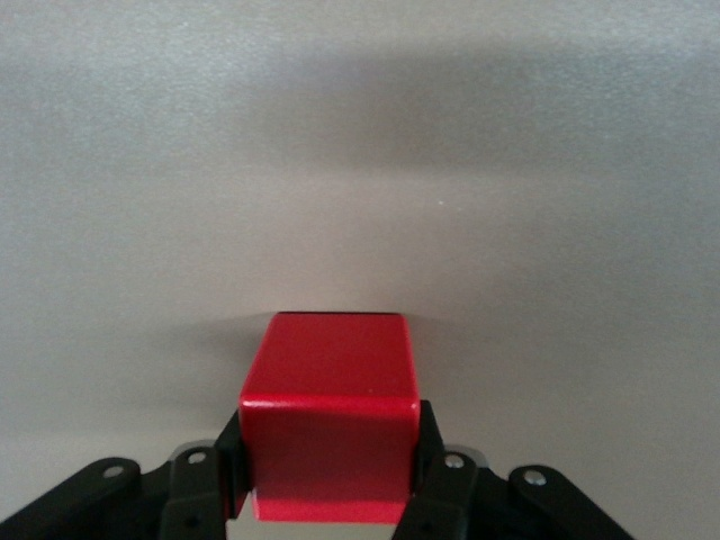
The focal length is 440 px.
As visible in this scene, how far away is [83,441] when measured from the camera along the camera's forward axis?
18.5 cm

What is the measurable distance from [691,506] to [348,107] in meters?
0.23

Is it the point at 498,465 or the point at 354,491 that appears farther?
the point at 498,465

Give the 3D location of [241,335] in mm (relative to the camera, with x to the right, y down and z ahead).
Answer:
(-46, 23, 164)

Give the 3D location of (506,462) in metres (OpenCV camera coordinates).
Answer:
(0.062, 0.081, 0.186)

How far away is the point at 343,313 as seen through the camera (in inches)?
6.34

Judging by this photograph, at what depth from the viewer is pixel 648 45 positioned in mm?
124

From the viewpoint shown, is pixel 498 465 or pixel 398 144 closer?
pixel 398 144

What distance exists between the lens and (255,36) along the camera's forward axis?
12.5 cm

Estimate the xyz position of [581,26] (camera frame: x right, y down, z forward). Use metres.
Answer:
(0.062, -0.070, 0.123)

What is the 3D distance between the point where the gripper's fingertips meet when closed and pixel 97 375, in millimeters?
98

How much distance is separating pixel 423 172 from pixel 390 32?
41 millimetres

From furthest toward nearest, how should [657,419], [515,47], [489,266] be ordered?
[657,419] → [489,266] → [515,47]

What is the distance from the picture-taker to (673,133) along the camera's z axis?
133mm

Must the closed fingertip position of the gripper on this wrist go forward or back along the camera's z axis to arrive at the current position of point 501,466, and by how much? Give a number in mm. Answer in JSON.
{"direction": "forward", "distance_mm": 22}

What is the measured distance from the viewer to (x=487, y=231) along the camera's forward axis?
14.6 centimetres

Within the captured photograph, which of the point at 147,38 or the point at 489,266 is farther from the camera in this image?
the point at 489,266

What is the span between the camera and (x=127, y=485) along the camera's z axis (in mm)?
104

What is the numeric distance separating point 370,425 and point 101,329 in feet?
0.37

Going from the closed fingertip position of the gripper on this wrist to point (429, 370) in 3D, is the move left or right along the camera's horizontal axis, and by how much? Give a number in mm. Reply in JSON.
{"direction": "right", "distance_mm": 36}

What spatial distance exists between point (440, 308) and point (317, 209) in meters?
0.06

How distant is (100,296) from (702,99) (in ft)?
0.68

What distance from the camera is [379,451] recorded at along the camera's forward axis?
122 millimetres

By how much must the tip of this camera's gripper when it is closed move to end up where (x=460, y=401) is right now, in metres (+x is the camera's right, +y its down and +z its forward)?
(0.049, -0.012, 0.009)

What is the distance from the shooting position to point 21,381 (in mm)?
173

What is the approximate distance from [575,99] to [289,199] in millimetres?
93

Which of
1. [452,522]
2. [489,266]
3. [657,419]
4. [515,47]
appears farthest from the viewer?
[657,419]
